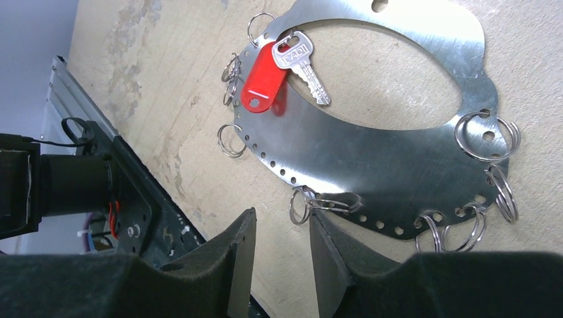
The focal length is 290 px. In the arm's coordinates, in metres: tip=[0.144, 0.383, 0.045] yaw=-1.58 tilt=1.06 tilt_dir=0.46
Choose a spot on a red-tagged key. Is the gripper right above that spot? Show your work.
Red-tagged key: at (266, 76)
Spot straight below the gripper: (316, 229)
Gap right in the picture ≈ -0.019 m
Gap up in the picture ≈ 0.094 m
Picture right, in the arm's axes = (cos(yaw), sin(yaw)) = (cos(-1.58), sin(-1.58)) = (-0.009, -1.000)
Picture up, in the arm's axes = (-sin(yaw), cos(yaw)) = (1.000, -0.009)
Move = gap right × picture right + gap up × picture up = -0.019 × (-0.009, -1.000) + 0.094 × (1.000, -0.009) = (0.094, 0.018) m
Target = tip + move = (0.144, 0.383) + (0.094, 0.018) = (0.238, 0.401) m
Length of the move = √(0.094² + 0.018²) = 0.096 m
Lined up (within 0.02 m)? 0.096 ≥ 0.02, so no
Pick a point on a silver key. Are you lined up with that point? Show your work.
Silver key: at (294, 59)
Spot straight below the gripper: (316, 229)
Gap right in the picture ≈ -0.003 m
Gap up in the picture ≈ 0.103 m
Picture right, in the arm's axes = (cos(yaw), sin(yaw)) = (cos(-1.58), sin(-1.58)) = (-0.009, -1.000)
Picture up, in the arm's axes = (-sin(yaw), cos(yaw)) = (1.000, -0.009)
Move = gap right × picture right + gap up × picture up = -0.003 × (-0.009, -1.000) + 0.103 × (1.000, -0.009) = (0.103, 0.002) m
Target = tip + move = (0.144, 0.383) + (0.103, 0.002) = (0.247, 0.385) m
Length of the move = √(0.103² + 0.002²) = 0.103 m
Lined up (within 0.02 m)? 0.103 ≥ 0.02, so no
